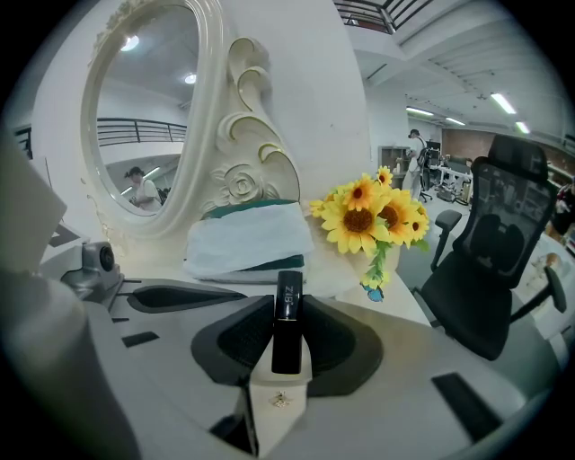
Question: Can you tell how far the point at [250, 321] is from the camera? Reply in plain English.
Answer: In camera coordinates, the point at [250, 321] has a depth of 7.1 centimeters.

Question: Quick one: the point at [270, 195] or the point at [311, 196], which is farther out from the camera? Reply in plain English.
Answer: Comparing how far the point at [311, 196] and the point at [270, 195] are from the camera, the farther is the point at [311, 196].

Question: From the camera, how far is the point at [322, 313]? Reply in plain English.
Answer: The point at [322, 313] sits 7.6 centimeters from the camera.

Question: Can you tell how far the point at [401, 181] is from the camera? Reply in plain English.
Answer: Looking through the camera, the point at [401, 181] is about 245.8 centimeters away.

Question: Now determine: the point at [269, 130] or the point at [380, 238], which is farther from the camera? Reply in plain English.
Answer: As for the point at [269, 130] and the point at [380, 238], the farther away is the point at [269, 130].

